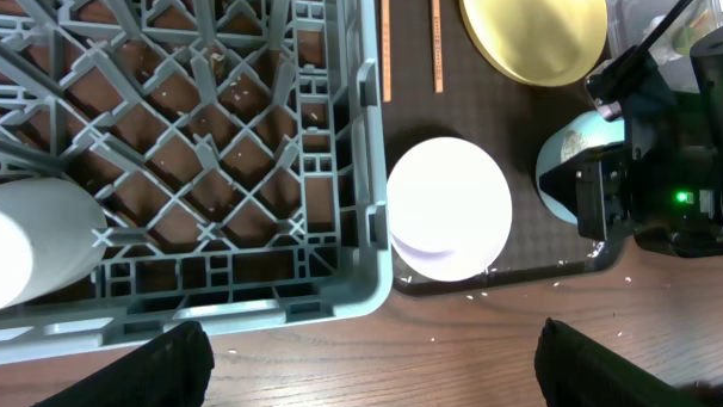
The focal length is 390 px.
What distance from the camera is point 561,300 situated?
0.41 meters

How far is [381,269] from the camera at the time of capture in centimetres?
24.9

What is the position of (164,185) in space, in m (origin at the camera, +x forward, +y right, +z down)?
(0.296, -0.150, -0.014)

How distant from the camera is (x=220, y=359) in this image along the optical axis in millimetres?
309

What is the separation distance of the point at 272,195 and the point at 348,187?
6.3 centimetres

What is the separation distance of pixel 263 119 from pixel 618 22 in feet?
1.43

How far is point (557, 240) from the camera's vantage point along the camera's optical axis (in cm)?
40.8

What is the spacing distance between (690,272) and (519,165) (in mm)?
276

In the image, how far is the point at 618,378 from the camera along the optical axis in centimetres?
6.2

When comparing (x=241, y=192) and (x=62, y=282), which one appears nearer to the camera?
(x=62, y=282)

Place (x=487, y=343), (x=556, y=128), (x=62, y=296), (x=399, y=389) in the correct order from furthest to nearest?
(x=556, y=128) > (x=487, y=343) > (x=399, y=389) > (x=62, y=296)

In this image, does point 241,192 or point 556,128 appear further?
point 556,128

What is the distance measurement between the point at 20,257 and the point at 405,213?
26.6 cm

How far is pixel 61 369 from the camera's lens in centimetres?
27.9

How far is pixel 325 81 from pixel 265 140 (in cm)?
7.2

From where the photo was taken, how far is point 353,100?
0.928 feet

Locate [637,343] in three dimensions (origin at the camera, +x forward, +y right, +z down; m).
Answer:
(0.431, 0.315, 0.159)

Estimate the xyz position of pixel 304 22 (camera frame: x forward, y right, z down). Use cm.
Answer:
(33.1, -4.8, -15.5)

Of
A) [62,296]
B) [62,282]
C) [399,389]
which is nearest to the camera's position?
[62,282]

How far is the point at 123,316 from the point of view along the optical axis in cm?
23.3

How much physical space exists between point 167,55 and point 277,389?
28.1 cm

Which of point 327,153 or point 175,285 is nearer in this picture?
point 175,285

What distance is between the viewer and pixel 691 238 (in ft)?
0.80
